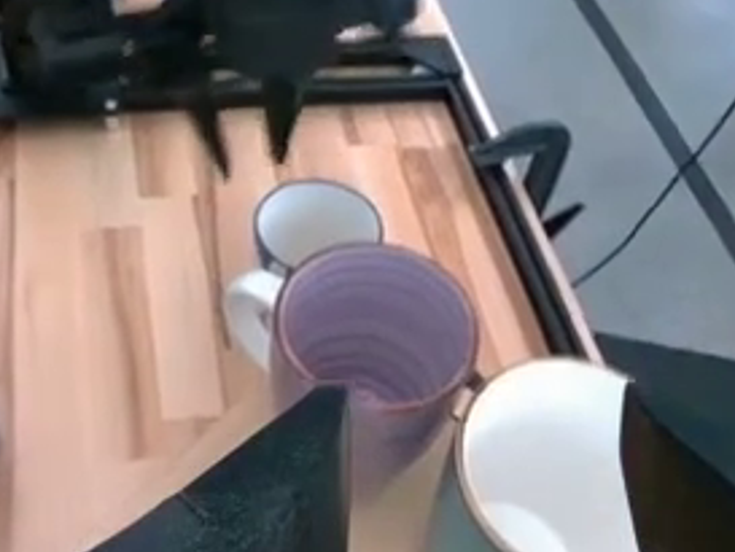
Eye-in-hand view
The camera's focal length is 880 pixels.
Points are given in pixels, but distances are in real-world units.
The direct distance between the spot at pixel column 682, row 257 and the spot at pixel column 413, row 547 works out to 1675 millimeters.
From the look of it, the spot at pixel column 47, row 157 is 732 millimeters from the camera.
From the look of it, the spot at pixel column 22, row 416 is 585 millimeters from the camera.
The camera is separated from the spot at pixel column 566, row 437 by 330 millimeters.
